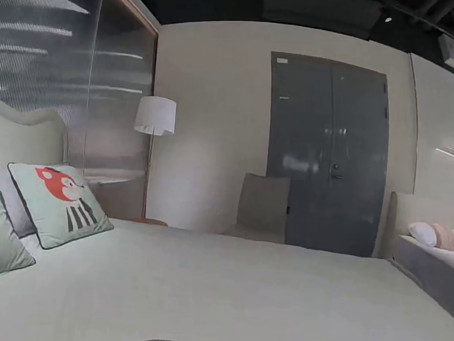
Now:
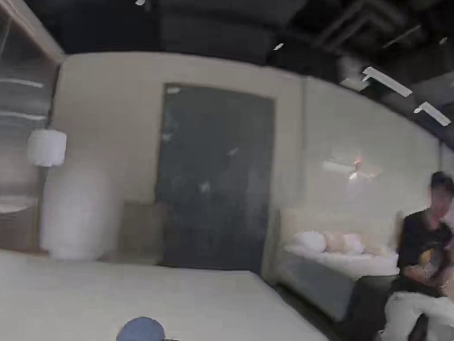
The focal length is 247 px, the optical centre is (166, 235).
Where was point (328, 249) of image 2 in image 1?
[439, 244]
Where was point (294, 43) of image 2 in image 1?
[398, 18]
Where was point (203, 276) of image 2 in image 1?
[346, 261]
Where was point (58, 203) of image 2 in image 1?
[165, 176]
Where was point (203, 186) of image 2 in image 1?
[314, 166]
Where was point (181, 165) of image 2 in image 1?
[295, 140]
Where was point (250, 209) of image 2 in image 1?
[363, 193]
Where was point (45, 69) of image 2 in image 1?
[143, 40]
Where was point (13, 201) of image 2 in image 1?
[120, 172]
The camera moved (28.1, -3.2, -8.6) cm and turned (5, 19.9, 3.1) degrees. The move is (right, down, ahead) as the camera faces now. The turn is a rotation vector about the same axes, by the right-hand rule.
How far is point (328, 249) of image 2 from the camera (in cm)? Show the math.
In image 1: (439, 244)
Lens distortion: too large to triangulate
Depth ≈ 229.8 cm
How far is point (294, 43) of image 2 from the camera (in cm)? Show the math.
In image 1: (398, 18)
Lens distortion: too large to triangulate
Depth ≈ 253.7 cm
